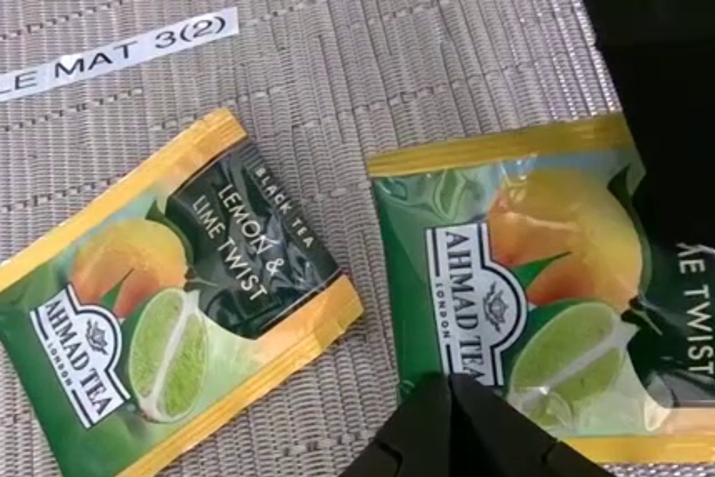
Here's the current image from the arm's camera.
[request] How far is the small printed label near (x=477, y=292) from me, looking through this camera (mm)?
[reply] 97
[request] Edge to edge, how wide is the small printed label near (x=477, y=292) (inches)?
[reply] 0.6
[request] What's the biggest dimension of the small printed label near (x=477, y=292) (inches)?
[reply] 1.1
